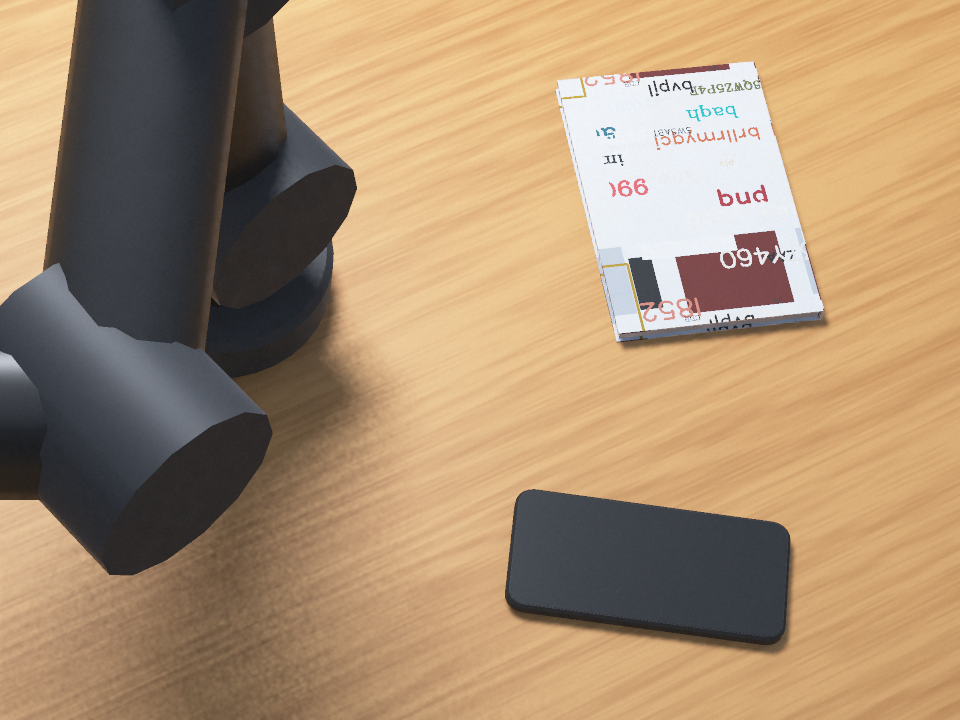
Determine whether the phone located at 648,567 is positioned at a distance of less than 90 centimetres from the camera. Yes or no? Answer: No.
Depth reading at the surface at 766,556? (in centimetres) A rough figure will do. Don't use digits. Answer: One hundred seventy-five centimetres.
what is distance between the surface at 557,576 and the phone located at 648,567
(in centimetres) A rough figure will do. Don't use digits. Answer: Five centimetres.
Give the depth of the surface at 853,243 relative to the camera. (in centimetres) A rough figure will do. Don't use digits. Answer: One hundred eighty-eight centimetres.
